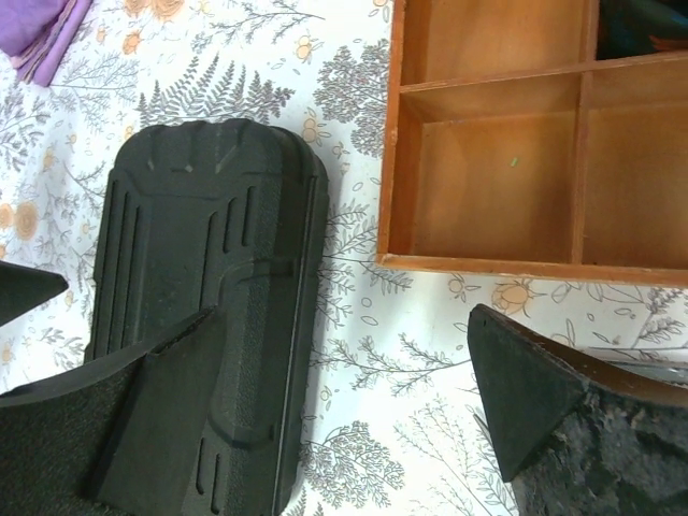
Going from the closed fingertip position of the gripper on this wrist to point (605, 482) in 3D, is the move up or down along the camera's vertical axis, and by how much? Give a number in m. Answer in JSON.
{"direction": "down", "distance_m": 0.018}

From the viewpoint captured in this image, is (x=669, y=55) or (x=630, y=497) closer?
(x=630, y=497)

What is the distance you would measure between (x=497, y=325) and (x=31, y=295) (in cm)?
33.3

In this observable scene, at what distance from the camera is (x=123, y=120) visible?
14.29 inches

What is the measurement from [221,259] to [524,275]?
0.149m

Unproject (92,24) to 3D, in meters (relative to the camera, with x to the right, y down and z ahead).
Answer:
(-0.237, -0.223, 0.388)

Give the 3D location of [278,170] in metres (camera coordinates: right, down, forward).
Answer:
(-0.036, -0.048, 0.218)

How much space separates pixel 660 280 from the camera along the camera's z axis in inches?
6.21

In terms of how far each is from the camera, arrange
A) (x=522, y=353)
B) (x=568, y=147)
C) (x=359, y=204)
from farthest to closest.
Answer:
1. (x=359, y=204)
2. (x=568, y=147)
3. (x=522, y=353)

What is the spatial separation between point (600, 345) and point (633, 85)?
0.395 feet

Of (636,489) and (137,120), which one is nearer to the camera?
(636,489)

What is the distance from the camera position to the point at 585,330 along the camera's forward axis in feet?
0.686

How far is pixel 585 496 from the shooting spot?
7.6 centimetres

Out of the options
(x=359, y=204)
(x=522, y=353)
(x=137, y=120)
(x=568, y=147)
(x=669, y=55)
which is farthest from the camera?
(x=137, y=120)

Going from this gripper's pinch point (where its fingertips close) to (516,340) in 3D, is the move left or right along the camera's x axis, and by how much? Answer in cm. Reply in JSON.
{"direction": "right", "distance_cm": 4.4}

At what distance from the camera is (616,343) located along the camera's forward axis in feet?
0.667

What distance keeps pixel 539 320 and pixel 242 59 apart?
27.0 centimetres

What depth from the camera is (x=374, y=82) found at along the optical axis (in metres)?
0.264

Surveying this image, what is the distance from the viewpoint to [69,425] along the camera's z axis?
0.067 meters

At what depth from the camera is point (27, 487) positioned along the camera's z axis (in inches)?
2.41

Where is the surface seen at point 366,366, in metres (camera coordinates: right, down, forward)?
(0.011, 0.063, 0.258)

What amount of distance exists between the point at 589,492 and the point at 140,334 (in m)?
0.240

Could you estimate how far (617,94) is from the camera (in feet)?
0.615

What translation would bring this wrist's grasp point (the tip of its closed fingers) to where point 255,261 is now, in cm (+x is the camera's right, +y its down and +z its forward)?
(-4.7, -1.9, 6.8)

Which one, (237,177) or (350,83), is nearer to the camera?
(237,177)

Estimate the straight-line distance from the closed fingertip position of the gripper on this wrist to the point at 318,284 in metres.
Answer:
0.117

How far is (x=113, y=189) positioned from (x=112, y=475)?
9.03 inches
